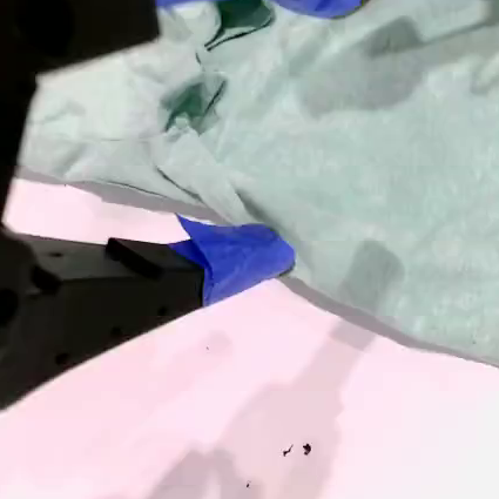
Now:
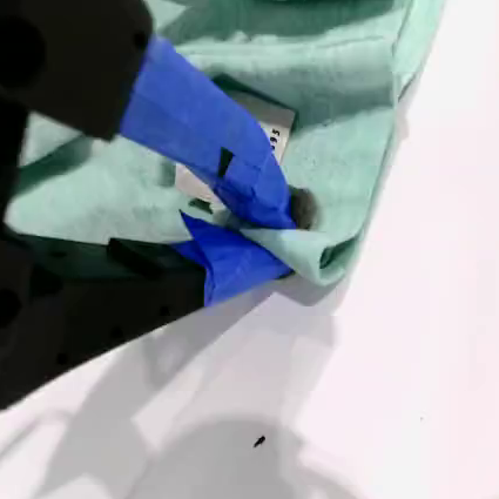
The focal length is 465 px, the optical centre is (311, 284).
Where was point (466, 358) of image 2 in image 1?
out of view
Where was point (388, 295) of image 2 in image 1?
out of view
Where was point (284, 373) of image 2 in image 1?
out of view
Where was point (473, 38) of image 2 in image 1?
out of view
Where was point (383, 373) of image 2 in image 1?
out of view
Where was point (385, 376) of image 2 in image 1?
out of view
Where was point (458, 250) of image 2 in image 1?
out of view
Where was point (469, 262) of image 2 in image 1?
out of view
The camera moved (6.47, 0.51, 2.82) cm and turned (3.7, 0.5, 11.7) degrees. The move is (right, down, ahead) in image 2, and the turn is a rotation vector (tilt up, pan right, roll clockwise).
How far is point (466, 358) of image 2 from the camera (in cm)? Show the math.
Same point in image 1: out of view, so can't triangulate
Estimated depth ≈ 7.6 cm
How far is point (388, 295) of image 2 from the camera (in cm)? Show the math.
Same point in image 1: out of view, so can't triangulate
Estimated depth ≈ 8.3 cm
